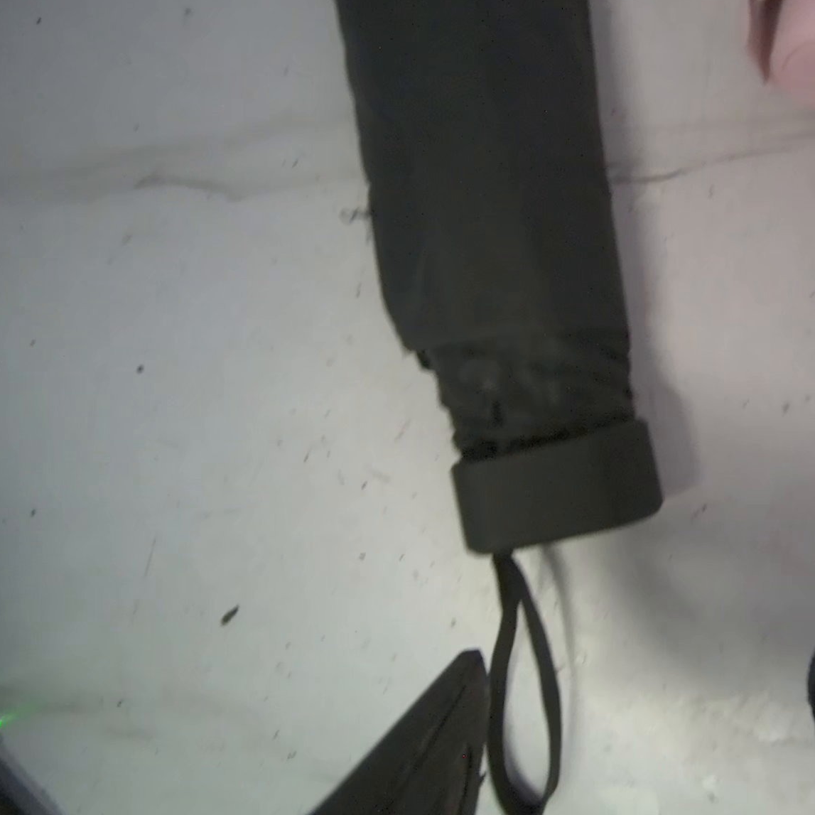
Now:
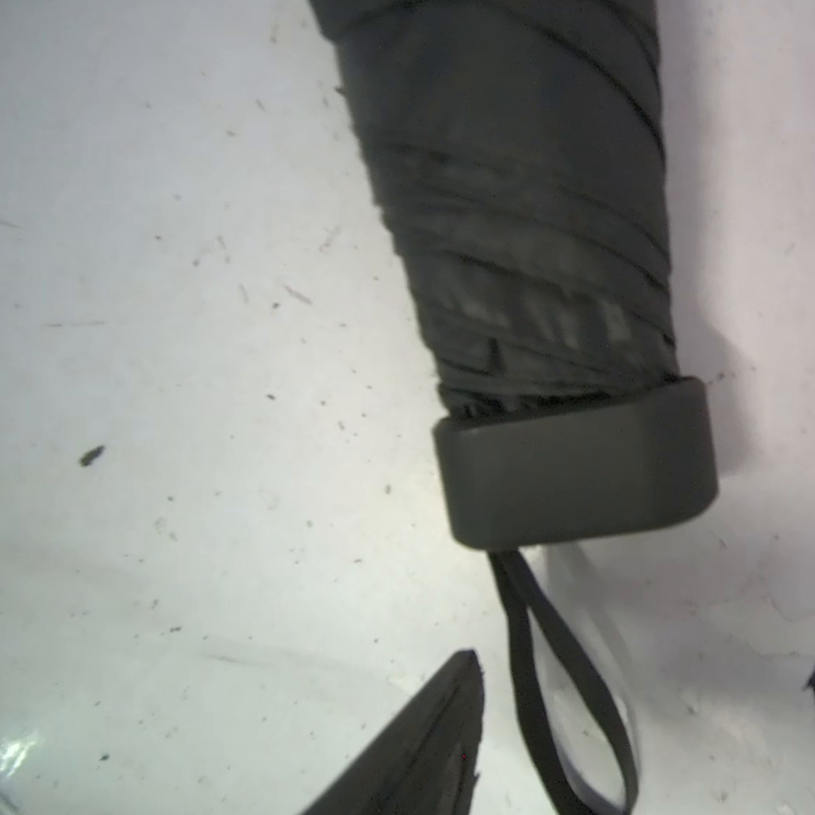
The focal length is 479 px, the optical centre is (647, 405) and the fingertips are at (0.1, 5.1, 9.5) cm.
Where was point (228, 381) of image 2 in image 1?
[330, 547]
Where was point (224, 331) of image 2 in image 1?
[326, 508]
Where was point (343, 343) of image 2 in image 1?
[414, 509]
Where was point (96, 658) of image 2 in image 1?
[230, 785]
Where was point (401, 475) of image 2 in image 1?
[463, 610]
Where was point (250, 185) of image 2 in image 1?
[343, 397]
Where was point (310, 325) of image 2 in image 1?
[390, 498]
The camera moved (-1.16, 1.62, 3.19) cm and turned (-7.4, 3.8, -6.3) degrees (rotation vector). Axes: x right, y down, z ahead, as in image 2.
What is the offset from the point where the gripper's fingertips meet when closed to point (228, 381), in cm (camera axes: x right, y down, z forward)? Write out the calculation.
In image 1: (330, 547)
Lens distortion: small, but non-square pixels can throw off triangulation
Estimated depth ≈ 11.7 cm
Right of the camera = (x − centre x) × depth ÷ focal length = (228 − 647) × 11.7 ÷ 479 = -10.2 cm
Down from the camera = (y − centre y) × depth ÷ focal length = (381 − 405) × 11.7 ÷ 479 = -0.6 cm
From the fingertips = (right, down, depth) − fingertips = (-10.2, -0.6, 11.7) − (0.1, 5.1, 9.5) = (-10.3, -5.7, 2.2) cm
Would closing now pinch that exact spot? no
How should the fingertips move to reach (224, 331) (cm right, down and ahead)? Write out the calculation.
In image 1: (326, 508)
Lens distortion: small, but non-square pixels can throw off triangulation
Estimated depth ≈ 11.6 cm
Right of the camera = (x − centre x) × depth ÷ focal length = (224 − 647) × 11.6 ÷ 479 = -10.2 cm
Down from the camera = (y − centre y) × depth ÷ focal length = (331 − 405) × 11.6 ÷ 479 = -1.8 cm
From the fingertips = (right, down, depth) − fingertips = (-10.2, -1.8, 11.6) − (0.1, 5.1, 9.5) = (-10.3, -6.9, 2.1) cm
Would closing now pinch that exact spot? no
